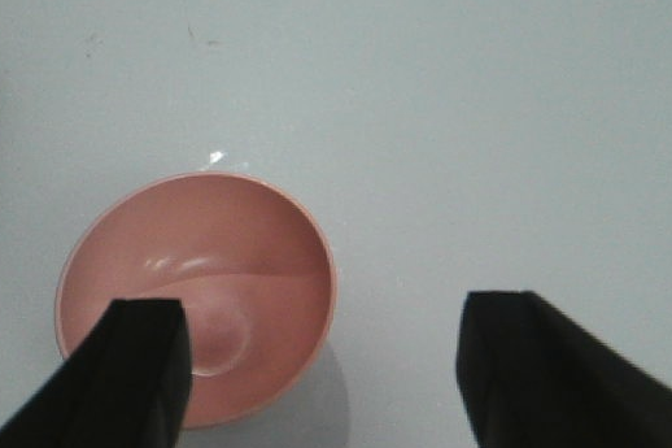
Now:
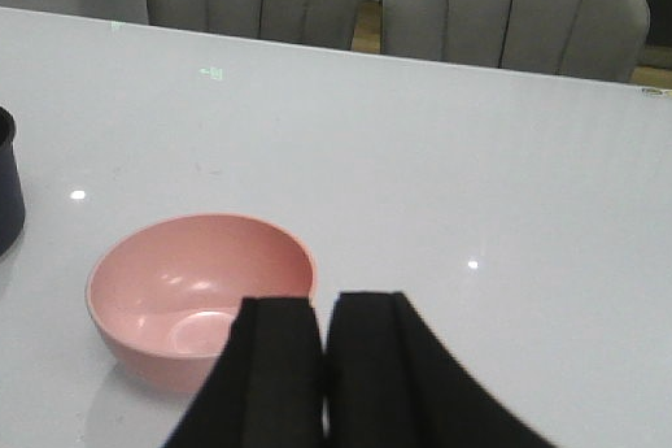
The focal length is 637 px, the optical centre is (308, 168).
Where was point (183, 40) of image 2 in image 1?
out of view
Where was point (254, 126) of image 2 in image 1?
out of view
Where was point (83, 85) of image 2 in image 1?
out of view
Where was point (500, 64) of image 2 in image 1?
out of view
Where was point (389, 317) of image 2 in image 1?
on the gripper
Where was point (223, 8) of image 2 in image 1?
out of view
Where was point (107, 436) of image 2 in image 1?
out of view
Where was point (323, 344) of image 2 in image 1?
on the gripper
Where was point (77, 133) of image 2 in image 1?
out of view
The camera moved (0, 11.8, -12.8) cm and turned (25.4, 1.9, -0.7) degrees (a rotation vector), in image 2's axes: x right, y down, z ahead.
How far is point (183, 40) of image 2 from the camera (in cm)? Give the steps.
Same point in image 1: out of view, so can't triangulate
Depth ≈ 95.5 cm
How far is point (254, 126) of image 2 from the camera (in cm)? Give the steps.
Same point in image 1: out of view, so can't triangulate
Depth ≈ 70.7 cm
